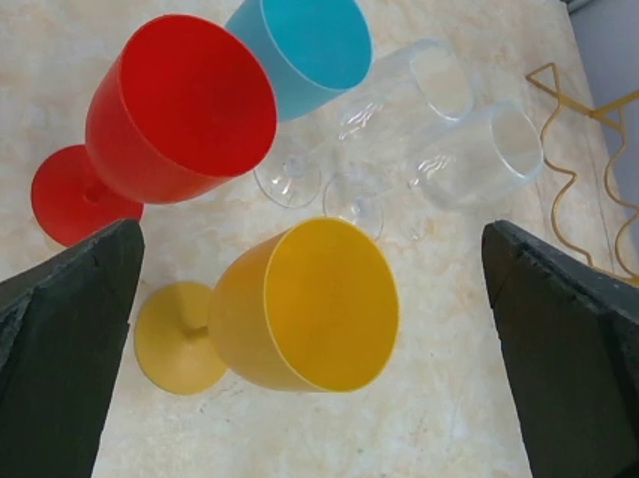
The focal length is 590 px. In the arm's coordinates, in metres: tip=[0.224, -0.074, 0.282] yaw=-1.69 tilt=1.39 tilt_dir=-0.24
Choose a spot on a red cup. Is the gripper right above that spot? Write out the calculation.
Red cup: at (183, 117)
Where the gripper would land: (60, 364)
Error right in the picture: about 0.017 m
Error up in the picture: about 0.121 m
Picture right, in the arm's axes = (cos(yaw), sin(yaw)) = (cos(-1.69), sin(-1.69)) = (-0.119, -0.993)
Picture up, in the arm's axes = (-sin(yaw), cos(yaw)) = (0.993, -0.119)
Move = error right * picture right + error up * picture up = 0.017 * (-0.119, -0.993) + 0.121 * (0.993, -0.119) = (0.118, -0.031) m
Target = tip + move = (0.224, -0.074) + (0.118, -0.031) = (0.342, -0.105) m
Length of the move = sqrt(0.118^2 + (-0.031)^2) = 0.122 m
Lined up (within 0.02 m)? 0.122 >= 0.02, so no
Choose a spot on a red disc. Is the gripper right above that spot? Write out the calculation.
Red disc: at (72, 204)
Where the gripper would land: (60, 364)
Error right in the picture: about -0.014 m (as if seen from straight overhead; perspective puts the point's pixel right of the landing spot)
Error up in the picture: about 0.098 m
Picture right, in the arm's axes = (cos(yaw), sin(yaw)) = (cos(-1.69), sin(-1.69)) = (-0.119, -0.993)
Picture up, in the arm's axes = (-sin(yaw), cos(yaw)) = (0.993, -0.119)
Move = error right * picture right + error up * picture up = -0.014 * (-0.119, -0.993) + 0.098 * (0.993, -0.119) = (0.099, 0.002) m
Target = tip + move = (0.224, -0.074) + (0.099, 0.002) = (0.323, -0.072) m
Length of the move = sqrt(0.099^2 + 0.002^2) = 0.099 m
Lined up (within 0.02 m)? 0.099 >= 0.02, so no
